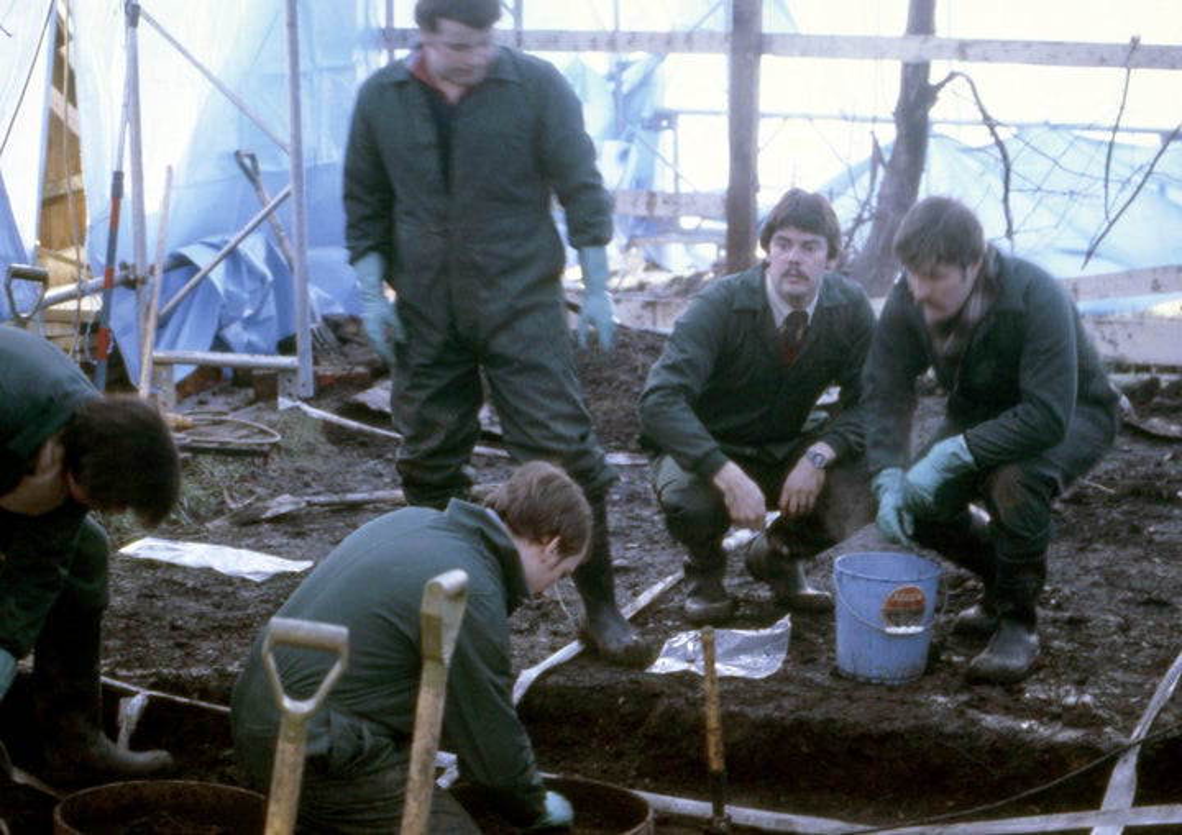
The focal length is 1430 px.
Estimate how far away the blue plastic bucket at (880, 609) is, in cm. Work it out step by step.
Edges: (887, 550), (887, 684)
Physical span: about 37.7 cm
Span in the image = 684 - 550 = 134 px
Distance = focal length * physical span / span in the image = 1430 * 37.7 / 134 = 402.3 cm
